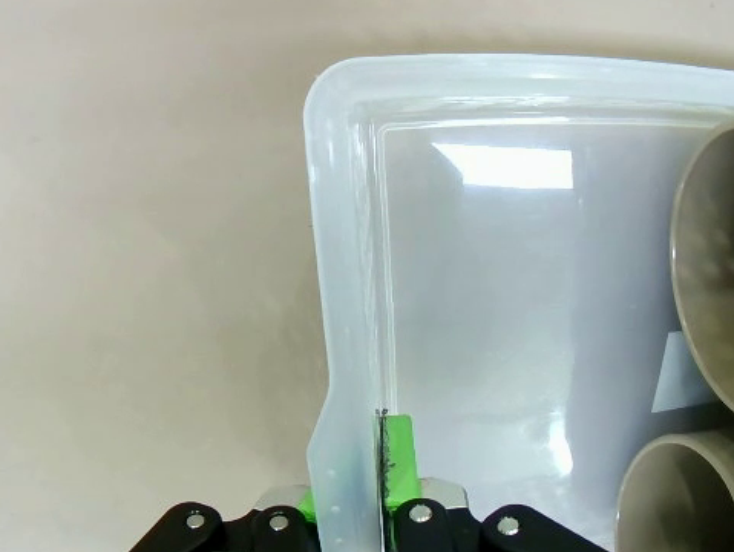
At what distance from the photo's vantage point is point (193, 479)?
210 millimetres

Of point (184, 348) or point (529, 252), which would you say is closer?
point (529, 252)

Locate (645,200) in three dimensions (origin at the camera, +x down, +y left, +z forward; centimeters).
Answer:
(-2.4, -8.9, 16.1)

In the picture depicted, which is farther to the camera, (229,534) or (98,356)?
(98,356)

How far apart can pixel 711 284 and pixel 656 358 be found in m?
0.033

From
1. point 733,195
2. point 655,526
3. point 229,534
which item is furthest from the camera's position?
point 655,526

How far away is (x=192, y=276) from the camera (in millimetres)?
179

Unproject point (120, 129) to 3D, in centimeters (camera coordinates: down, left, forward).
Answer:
(-4.7, 7.9, 16.2)

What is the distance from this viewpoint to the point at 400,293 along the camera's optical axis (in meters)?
0.166

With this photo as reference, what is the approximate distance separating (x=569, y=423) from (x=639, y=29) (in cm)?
13.5

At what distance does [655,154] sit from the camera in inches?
6.16

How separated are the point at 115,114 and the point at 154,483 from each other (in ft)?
0.489

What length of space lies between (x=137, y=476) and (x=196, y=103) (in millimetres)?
153

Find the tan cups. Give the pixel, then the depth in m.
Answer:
[675,514], 0.169 m

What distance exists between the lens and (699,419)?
18.2 centimetres

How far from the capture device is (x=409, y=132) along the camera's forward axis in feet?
0.501

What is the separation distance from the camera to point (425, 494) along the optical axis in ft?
0.370

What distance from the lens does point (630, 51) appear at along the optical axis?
15.4 centimetres

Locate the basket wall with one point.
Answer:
(324, 218)
